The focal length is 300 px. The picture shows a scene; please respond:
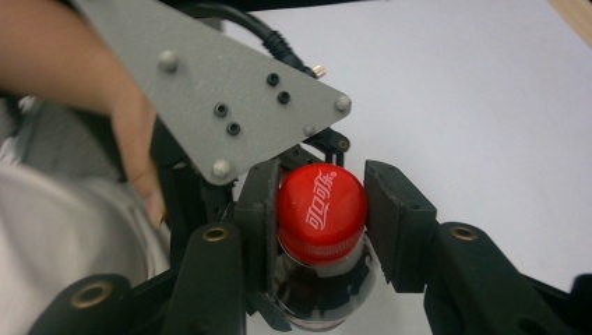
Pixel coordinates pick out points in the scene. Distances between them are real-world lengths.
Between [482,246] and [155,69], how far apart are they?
12.4cm

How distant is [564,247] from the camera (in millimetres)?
281

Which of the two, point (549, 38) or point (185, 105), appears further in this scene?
point (549, 38)

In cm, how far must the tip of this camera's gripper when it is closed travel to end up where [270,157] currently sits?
3.1

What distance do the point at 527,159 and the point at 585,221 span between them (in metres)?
0.076

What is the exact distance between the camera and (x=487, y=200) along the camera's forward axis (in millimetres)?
306

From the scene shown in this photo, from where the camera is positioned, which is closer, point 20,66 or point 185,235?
point 185,235

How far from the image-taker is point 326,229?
8.9 cm

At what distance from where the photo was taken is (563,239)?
0.285 meters

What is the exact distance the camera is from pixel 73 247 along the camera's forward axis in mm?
232

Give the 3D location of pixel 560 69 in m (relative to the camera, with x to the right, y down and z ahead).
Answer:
(0.344, -0.127, 0.392)

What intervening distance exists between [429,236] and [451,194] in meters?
0.263

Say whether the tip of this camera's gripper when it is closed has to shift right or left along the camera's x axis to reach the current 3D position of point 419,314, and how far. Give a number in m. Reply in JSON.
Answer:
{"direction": "right", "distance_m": 0.097}

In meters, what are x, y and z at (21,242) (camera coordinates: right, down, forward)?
(-0.181, 0.050, 0.199)

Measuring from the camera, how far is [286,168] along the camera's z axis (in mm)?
181

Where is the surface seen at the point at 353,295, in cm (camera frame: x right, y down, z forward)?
(2.1, 4.7, 11.0)

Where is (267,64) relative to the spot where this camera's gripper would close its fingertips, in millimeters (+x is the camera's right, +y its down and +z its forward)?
(-20, -49, 13)

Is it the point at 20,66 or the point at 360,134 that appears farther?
the point at 360,134

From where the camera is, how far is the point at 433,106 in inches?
14.34

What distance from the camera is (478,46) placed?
0.414 metres

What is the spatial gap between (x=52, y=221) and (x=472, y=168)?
0.389m

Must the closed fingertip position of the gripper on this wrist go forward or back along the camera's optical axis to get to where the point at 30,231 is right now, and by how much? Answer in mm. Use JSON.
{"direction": "forward", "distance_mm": 97}

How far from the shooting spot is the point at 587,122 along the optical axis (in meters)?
0.351

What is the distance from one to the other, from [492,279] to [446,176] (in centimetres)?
28.7

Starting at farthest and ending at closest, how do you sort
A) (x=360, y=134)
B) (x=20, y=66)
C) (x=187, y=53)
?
(x=360, y=134), (x=20, y=66), (x=187, y=53)

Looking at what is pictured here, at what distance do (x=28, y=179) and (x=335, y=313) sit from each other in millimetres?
263

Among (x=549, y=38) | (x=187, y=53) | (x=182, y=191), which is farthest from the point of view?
(x=549, y=38)
